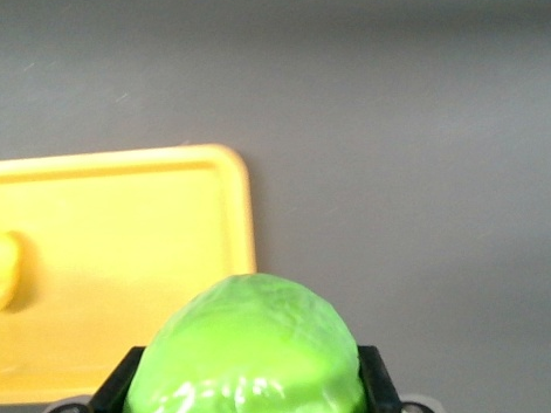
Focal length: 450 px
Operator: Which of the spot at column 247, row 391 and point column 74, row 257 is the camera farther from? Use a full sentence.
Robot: Of the two, the spot at column 247, row 391 and point column 74, row 257, the farther is point column 74, row 257.
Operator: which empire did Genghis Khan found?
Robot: the Mongol Empire
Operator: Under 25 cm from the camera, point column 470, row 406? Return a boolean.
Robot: False
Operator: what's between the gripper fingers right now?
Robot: a shiny, rounded green object
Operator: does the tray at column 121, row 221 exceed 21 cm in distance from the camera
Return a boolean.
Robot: True
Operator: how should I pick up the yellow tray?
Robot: Grip it by the raised rim and keep it level so nothing on it slides off.
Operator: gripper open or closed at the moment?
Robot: It's partly open, with its two fingers spread well apart.
